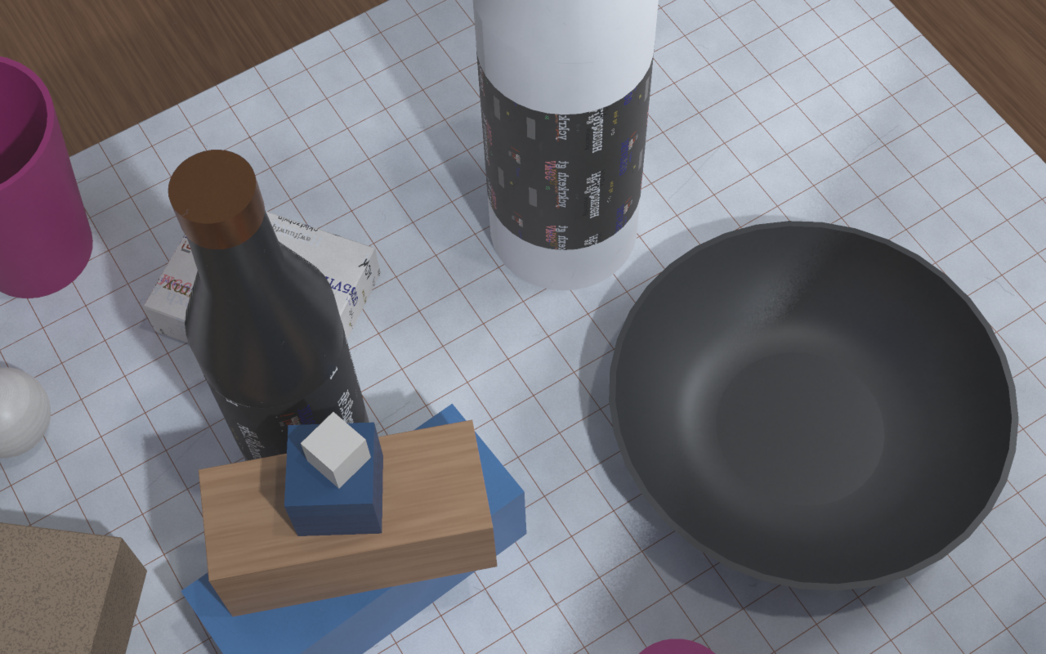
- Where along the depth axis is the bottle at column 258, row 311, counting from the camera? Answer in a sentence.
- The distance between the lens and the bottle at column 258, row 311 is 54.8 cm.
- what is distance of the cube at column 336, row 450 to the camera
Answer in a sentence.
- As far as I can tell, the cube at column 336, row 450 is 54.3 cm from the camera.
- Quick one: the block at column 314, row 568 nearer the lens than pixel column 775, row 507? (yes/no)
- yes
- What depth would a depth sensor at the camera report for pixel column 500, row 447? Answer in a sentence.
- From where the picture was taken, pixel column 500, row 447 is about 70.7 cm away.
